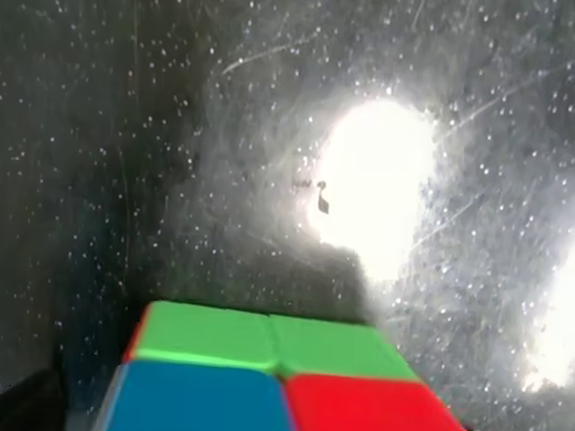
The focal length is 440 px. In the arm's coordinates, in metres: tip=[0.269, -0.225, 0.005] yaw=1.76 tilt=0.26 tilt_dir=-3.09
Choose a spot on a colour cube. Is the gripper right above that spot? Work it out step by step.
Colour cube: at (268, 402)
Going straight down, the gripper lands at: (224, 380)
Error right in the picture ≈ 0.005 m
Error up in the picture ≈ 0.016 m (measured in the arm's xy plane; from this camera angle, the point appears below the landing spot)
Picture right, in the arm's axes = (cos(yaw), sin(yaw)) = (cos(1.76), sin(1.76)) = (-0.188, 0.982)
Picture up, in the arm's axes = (-sin(yaw), cos(yaw)) = (-0.982, -0.188)
Move = error right × picture right + error up × picture up = 0.005 × (-0.188, 0.982) + 0.016 × (-0.982, -0.188) = (-0.017, 0.002) m
Target = tip + move = (0.269, -0.225) + (-0.017, 0.002) = (0.252, -0.223) m
Length of the move = √((-0.017)² + 0.002²) = 0.017 m
Lined up (within 0.02 m)? 0.017 < 0.02, so yes
